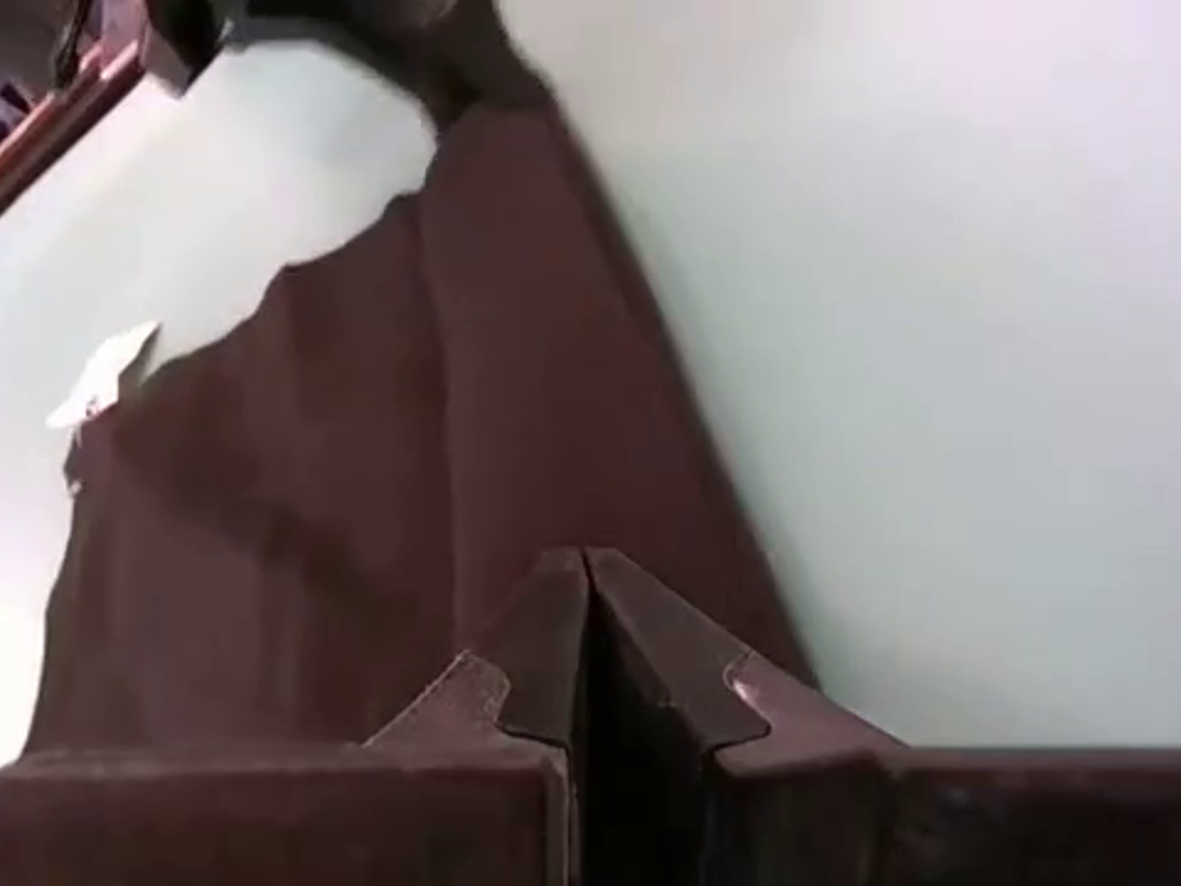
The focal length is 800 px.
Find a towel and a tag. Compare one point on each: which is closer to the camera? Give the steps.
Towel: at (377, 468), depth ≈ 22.4 cm
Tag: at (107, 372), depth ≈ 35.0 cm
Comparison: 22.4 < 35.0
Answer: towel
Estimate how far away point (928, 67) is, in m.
0.20
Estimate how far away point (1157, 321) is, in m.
0.15
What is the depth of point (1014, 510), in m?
0.15
